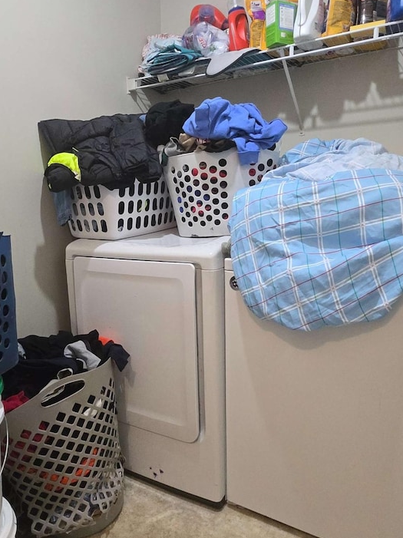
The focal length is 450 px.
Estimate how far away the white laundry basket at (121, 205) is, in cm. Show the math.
Endpoints: (68, 222), (173, 212)
True span ~ 35.2 cm
Span in pixels = sqrt((173 - 68)**2 + (222 - 212)**2) = 105 px
Depth = focal length * true span / span in pixels = 450 * 35.2 / 105 = 150.9 cm
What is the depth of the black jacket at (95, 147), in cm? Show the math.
Endpoints: (45, 163), (157, 153)
True span ~ 35.4 cm
Span in pixels = sqrt((157 - 45)**2 + (163 - 153)**2) = 112 px
Depth = focal length * true span / span in pixels = 450 * 35.4 / 112 = 142.2 cm
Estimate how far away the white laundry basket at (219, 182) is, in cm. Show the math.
Endpoints: (165, 166), (276, 165)
True span ~ 34.4 cm
Span in pixels = sqrt((276 - 165)**2 + (166 - 165)**2) = 111 px
Depth = focal length * true span / span in pixels = 450 * 34.4 / 111 = 139.5 cm
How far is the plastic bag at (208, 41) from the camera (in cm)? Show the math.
Endpoints: (182, 38), (228, 38)
True span ~ 17.3 cm
Span in pixels = 228 - 182 = 46 px
Depth = focal length * true span / span in pixels = 450 * 17.3 / 46 = 169.2 cm
